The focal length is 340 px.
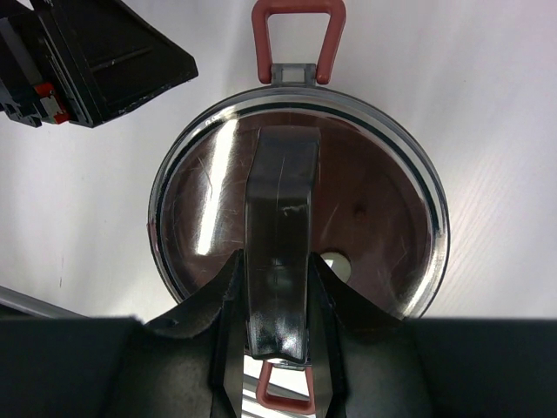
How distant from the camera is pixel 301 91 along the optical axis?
0.509 feet

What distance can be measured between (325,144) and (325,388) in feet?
0.356

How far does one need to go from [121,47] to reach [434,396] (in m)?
0.199

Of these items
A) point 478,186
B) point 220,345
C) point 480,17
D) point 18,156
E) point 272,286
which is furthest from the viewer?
point 18,156

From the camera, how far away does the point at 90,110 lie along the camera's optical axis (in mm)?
161

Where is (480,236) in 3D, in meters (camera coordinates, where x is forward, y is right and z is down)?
(0.328, 0.193, 0.023)

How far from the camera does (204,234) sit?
173mm

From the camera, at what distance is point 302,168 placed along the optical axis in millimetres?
124

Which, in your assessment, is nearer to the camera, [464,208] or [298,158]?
[298,158]

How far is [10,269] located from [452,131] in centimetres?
55.2

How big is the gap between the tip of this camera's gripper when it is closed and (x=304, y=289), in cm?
2.8

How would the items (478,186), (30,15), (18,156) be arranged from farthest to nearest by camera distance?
(18,156)
(478,186)
(30,15)

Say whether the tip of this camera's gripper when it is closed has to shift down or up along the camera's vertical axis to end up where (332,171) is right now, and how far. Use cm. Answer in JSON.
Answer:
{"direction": "up", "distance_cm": 3.9}

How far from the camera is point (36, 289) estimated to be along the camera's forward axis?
17.86 inches

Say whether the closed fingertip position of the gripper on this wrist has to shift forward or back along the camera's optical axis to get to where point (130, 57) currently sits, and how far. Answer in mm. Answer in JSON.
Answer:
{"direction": "forward", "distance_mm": 27}

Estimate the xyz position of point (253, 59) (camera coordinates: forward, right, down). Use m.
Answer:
(0.301, -0.025, -0.136)

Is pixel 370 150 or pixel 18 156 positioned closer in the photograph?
pixel 370 150

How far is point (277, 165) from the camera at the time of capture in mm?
125

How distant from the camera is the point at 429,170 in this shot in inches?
6.41

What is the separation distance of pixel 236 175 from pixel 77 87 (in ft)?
0.271

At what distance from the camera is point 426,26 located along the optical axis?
271 millimetres

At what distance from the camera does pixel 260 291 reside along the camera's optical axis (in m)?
0.126

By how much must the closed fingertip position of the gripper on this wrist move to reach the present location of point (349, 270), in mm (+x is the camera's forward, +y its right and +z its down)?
(26, 36, 10)

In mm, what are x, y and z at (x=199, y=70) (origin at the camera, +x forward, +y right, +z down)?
(312, -76, -131)

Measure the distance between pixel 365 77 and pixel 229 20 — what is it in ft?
0.418

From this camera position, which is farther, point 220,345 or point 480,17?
point 480,17

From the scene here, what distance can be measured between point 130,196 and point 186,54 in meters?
0.215
